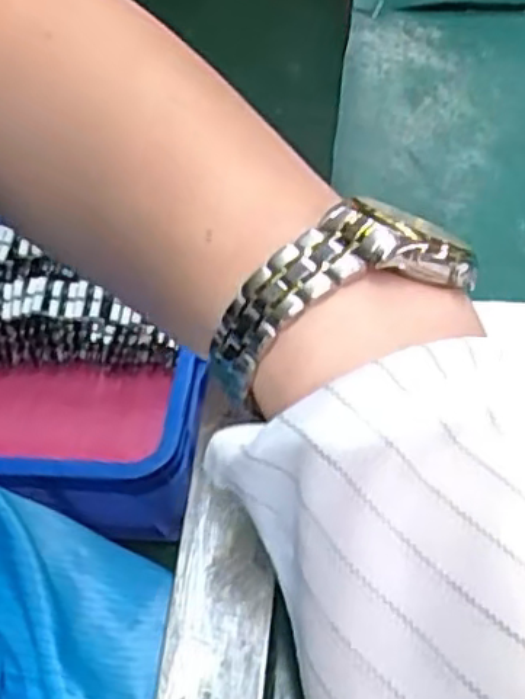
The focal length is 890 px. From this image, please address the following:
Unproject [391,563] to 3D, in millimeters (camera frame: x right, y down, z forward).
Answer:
(22, 37, 149)

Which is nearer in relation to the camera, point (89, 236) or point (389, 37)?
point (89, 236)

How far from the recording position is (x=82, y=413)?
1208 mm

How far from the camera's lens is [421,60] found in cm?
29.4

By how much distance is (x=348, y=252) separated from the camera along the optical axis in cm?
17.9

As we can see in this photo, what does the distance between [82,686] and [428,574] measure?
231 millimetres

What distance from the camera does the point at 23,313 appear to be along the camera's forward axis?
43.94 inches

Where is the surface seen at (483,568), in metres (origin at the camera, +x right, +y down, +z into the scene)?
(0.036, 0.036, 0.143)

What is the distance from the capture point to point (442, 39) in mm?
300

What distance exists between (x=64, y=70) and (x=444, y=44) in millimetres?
129

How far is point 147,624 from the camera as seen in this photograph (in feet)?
1.268

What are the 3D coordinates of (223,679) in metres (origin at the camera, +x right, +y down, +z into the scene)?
(-0.009, 0.074, 0.199)

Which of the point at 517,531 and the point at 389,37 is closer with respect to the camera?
the point at 517,531

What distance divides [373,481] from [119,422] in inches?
42.06

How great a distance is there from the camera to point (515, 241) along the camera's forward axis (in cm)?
24.9

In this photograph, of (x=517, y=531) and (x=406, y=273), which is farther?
(x=406, y=273)

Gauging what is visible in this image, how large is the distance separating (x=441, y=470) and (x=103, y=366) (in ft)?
3.388

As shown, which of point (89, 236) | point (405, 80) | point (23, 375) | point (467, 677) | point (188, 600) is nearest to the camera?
point (467, 677)

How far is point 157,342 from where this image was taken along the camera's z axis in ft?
3.677

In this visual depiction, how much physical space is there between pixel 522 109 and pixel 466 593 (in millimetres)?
186

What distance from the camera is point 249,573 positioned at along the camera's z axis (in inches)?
8.24

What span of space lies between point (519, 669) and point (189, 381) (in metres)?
0.795

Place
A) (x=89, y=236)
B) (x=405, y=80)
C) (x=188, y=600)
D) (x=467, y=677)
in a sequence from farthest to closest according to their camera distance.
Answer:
(x=405, y=80)
(x=89, y=236)
(x=188, y=600)
(x=467, y=677)
